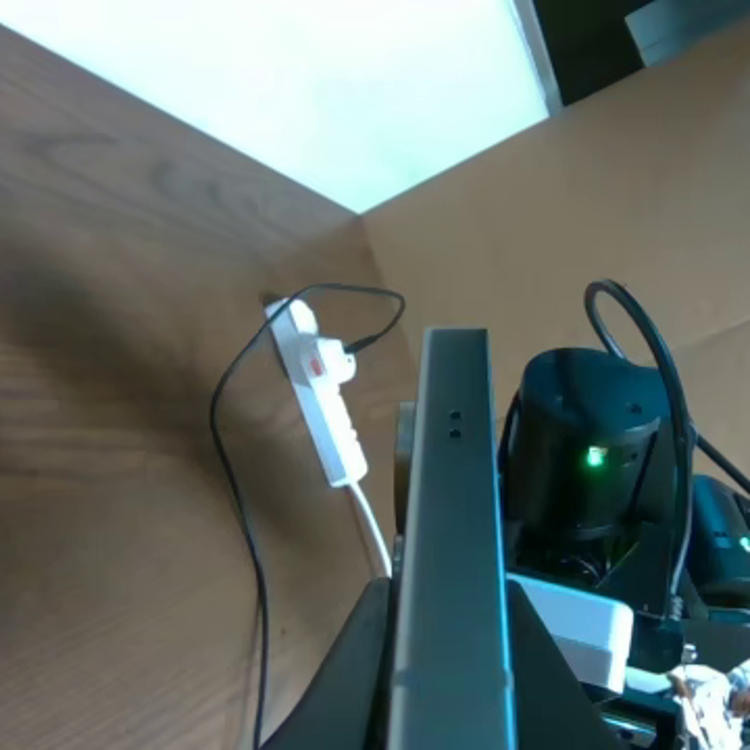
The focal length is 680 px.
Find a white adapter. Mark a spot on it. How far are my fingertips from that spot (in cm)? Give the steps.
Where the fingertips would meet: pixel (457, 615), depth ~ 9.5 cm
White adapter: pixel (321, 365), depth ~ 69.6 cm
Ahead = object depth - fingertip depth = 69.6 - 9.5 = 60.1 cm
Right of the fingertips ~ -14.6 cm
Down from the fingertips ~ -4.4 cm
Straight-line distance = sqrt(ahead**2 + right**2 + down**2) = sqrt(60.1**2 + (-14.6)**2 + (-4.4)**2) = 62.0 cm
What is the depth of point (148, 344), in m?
0.523
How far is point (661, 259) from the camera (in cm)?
100.3
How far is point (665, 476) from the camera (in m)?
0.269
